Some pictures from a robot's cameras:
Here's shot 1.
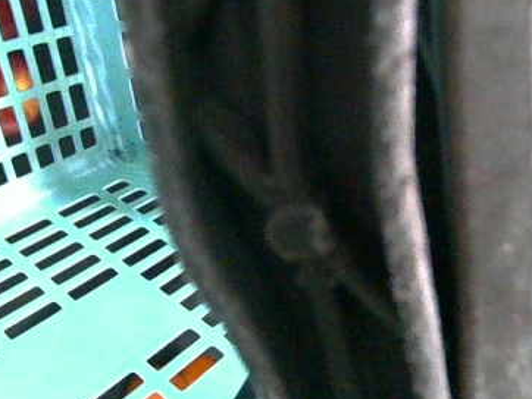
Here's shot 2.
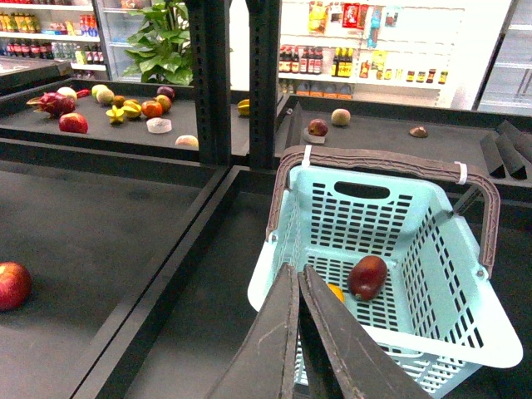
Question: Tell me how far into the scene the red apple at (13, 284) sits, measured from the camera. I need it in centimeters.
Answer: 56.1

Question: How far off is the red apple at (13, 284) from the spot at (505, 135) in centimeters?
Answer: 164.8

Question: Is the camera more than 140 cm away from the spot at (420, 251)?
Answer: no

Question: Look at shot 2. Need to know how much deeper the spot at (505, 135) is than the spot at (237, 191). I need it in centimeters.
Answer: 40.3

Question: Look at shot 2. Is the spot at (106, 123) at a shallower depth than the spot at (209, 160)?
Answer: no

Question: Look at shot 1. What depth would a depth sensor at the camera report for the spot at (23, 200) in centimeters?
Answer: 33.6

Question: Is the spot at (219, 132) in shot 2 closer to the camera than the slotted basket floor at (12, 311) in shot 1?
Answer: no

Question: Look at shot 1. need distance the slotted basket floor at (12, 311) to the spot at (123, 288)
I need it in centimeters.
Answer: 4.8

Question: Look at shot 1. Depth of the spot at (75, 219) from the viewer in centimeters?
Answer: 32.4

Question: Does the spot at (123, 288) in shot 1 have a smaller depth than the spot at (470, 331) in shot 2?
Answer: yes

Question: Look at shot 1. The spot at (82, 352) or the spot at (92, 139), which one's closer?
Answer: spot at (82, 352)

